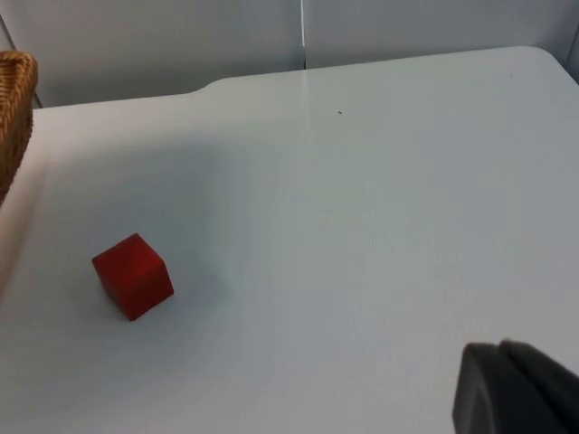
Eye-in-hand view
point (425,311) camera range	509 millimeters.
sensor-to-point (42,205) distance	645 millimeters.
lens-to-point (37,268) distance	577 millimeters.
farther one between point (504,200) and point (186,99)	Point (186,99).
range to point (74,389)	479 millimeters.
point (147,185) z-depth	657 millimeters.
